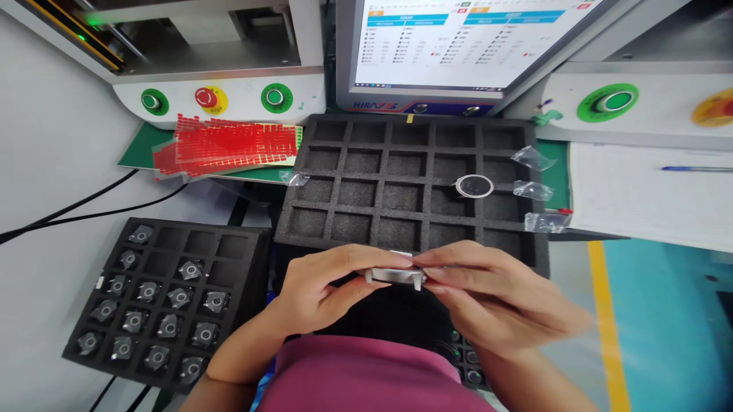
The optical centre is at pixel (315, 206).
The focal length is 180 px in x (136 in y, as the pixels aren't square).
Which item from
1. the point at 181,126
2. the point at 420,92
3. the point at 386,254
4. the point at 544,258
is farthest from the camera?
the point at 181,126

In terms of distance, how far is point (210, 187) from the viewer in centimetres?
75.3

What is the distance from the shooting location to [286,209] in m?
0.285

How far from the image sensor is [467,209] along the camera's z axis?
27.3 centimetres

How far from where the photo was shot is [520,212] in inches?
10.48

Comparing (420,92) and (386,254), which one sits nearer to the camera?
(386,254)

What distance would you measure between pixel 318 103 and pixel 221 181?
1.571 feet

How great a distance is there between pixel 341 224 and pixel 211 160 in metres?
0.287

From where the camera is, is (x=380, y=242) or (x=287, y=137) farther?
(x=287, y=137)

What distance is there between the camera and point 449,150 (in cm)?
28.2

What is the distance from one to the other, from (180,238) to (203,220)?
44.4 centimetres

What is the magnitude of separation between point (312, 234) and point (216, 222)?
73.0 cm

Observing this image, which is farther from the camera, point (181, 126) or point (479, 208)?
point (181, 126)

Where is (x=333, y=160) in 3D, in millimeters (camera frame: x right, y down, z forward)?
(31, -107, 322)

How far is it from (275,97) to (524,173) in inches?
17.00

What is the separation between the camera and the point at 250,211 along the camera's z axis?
3.366 feet

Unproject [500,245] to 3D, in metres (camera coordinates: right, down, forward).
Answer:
(0.259, 0.072, 0.257)

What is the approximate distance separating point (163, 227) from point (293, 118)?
405 millimetres

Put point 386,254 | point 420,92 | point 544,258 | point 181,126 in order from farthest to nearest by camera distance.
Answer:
1. point 181,126
2. point 420,92
3. point 544,258
4. point 386,254

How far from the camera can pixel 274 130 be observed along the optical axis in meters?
0.344

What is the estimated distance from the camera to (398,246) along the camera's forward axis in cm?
27.1

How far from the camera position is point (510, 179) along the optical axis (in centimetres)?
28.0

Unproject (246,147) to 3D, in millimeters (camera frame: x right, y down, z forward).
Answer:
(-127, -145, 340)
